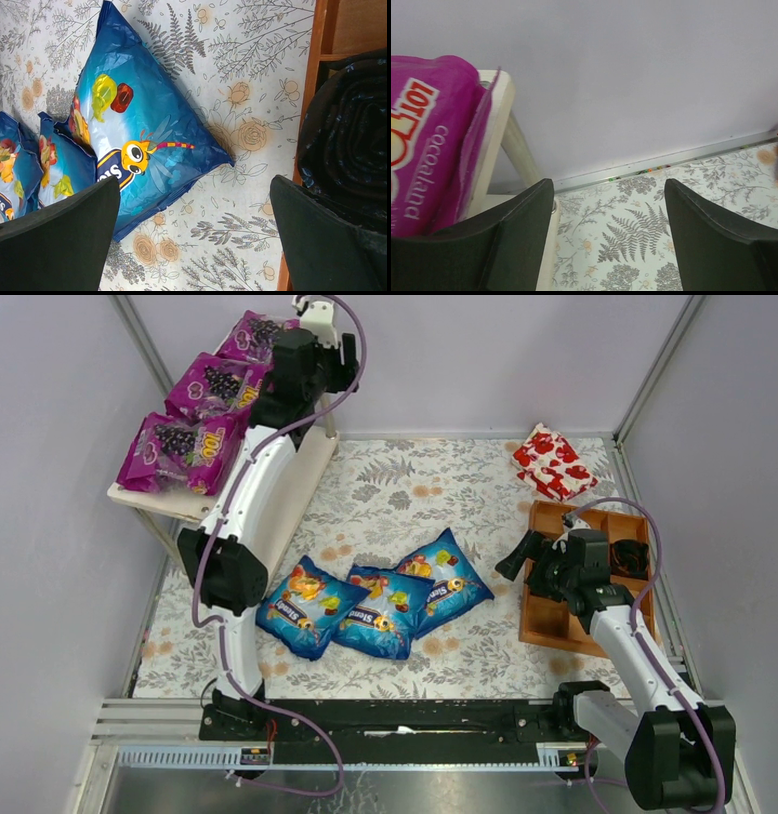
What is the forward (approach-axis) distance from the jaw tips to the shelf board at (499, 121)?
2.1 inches.
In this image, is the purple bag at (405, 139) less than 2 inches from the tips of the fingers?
No.
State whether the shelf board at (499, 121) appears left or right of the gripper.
Left.
